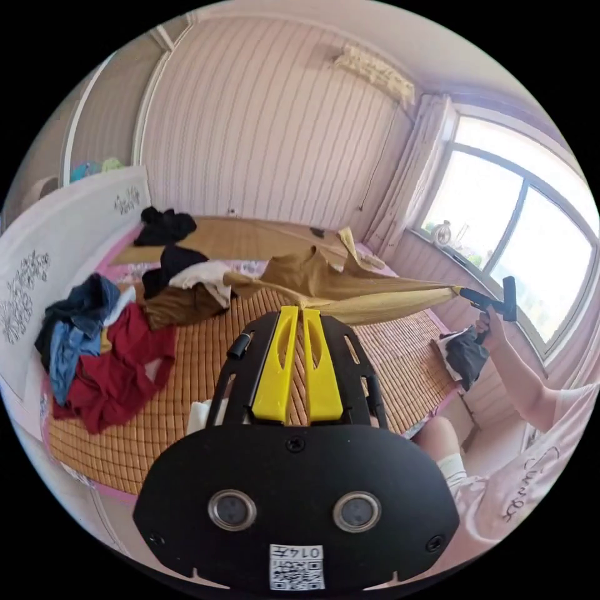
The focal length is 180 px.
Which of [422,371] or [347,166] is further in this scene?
[347,166]

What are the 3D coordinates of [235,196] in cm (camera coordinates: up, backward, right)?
(98.3, -133.5, -60.5)

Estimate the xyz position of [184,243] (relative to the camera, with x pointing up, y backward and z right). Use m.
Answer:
(0.393, -0.918, -0.740)

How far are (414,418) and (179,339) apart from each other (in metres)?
0.841

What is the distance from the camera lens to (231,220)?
134.3cm

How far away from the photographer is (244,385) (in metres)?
0.068

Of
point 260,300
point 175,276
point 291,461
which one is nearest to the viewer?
point 291,461

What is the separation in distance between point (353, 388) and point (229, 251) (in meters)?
1.064

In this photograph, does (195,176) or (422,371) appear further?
(195,176)

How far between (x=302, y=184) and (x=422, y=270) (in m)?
1.496

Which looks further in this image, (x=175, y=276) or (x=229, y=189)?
(x=229, y=189)

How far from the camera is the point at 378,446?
4.4 centimetres

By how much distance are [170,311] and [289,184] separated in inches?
59.80

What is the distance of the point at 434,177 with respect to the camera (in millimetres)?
1286

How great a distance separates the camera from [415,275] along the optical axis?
1.675m

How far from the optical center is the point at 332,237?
161.8 cm

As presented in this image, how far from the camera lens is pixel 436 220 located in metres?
1.451

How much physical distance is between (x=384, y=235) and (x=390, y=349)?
5.382ft

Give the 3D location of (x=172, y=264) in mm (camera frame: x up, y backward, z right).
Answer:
(158, -544, -491)

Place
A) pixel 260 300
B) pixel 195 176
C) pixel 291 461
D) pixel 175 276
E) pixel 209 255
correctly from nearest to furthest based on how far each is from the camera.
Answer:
1. pixel 291 461
2. pixel 175 276
3. pixel 260 300
4. pixel 209 255
5. pixel 195 176

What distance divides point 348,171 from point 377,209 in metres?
0.629

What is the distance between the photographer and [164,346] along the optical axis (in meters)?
0.420

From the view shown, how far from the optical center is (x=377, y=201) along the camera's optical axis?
5.847 feet
